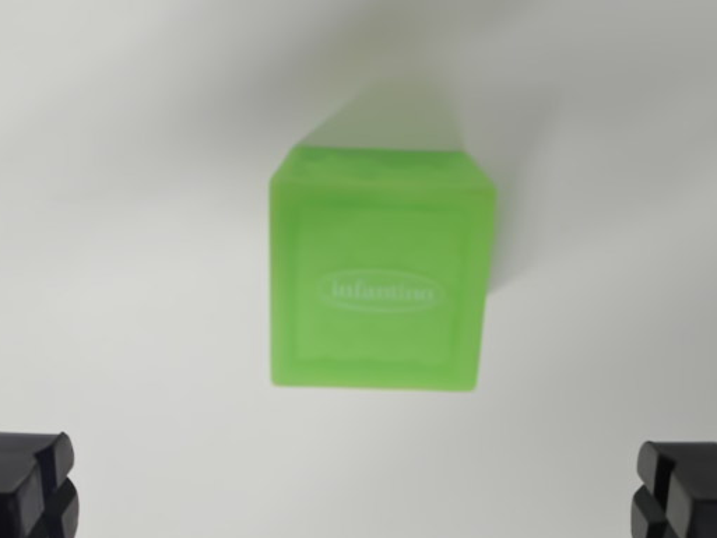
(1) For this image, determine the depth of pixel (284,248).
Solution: approx. 17.4 centimeters
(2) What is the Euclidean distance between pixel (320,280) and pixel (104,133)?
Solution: approx. 9.1 centimeters
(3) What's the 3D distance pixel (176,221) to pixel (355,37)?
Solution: approx. 8.0 centimeters
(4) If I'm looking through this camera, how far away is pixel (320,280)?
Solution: approx. 17.6 centimeters
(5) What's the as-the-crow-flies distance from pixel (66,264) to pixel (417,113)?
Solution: approx. 12.2 centimeters
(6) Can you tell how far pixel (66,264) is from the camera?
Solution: approx. 23.1 centimeters
